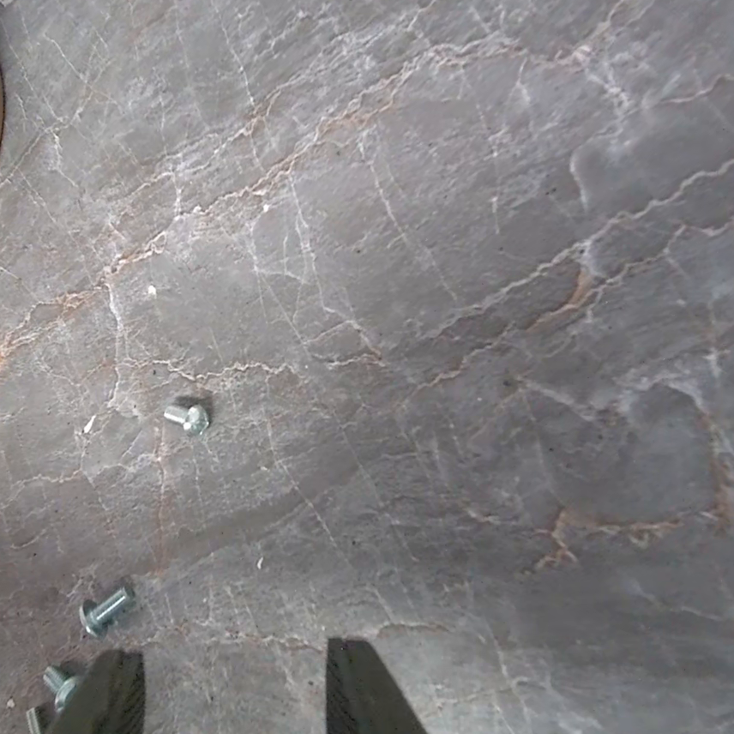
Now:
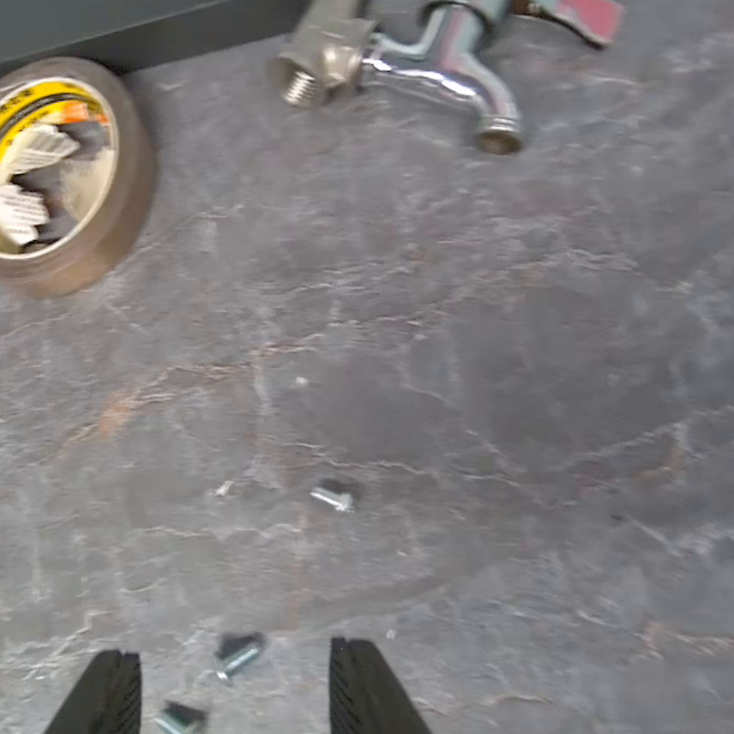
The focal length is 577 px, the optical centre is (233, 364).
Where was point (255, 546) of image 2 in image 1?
[122, 483]
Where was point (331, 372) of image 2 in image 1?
[180, 273]
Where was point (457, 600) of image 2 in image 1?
[327, 516]
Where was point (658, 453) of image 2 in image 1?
[560, 287]
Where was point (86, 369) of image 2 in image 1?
out of view
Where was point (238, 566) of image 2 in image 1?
[108, 507]
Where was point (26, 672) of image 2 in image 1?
out of view
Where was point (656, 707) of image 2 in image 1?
[572, 623]
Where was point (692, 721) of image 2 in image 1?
[620, 637]
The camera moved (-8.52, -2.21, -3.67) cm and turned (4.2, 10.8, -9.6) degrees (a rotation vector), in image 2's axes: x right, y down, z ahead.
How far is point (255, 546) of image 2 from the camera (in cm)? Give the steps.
Same point in image 1: (122, 483)
Lens distortion: small, but non-square pixels can throw off triangulation
Estimated depth ~ 21.1 cm
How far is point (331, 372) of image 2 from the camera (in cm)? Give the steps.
Same point in image 1: (180, 273)
Lens distortion: small
With the camera's turn undone = (180, 273) rotated by (-4.2, -10.8, 9.6) degrees = (82, 297)
Parallax in x = 82 - 331 = -249 px
Pixels from centre = 82 - 233 = -151 px
Depth = (focal length * move right - pixels from centre * move ahead) / parallax = (577 * (-8.52) - (-151) * (-3.67)) / (-249) = (-4916.04 - 554.17) / (-249) = -5470.21 / (-249) = 22.0 cm
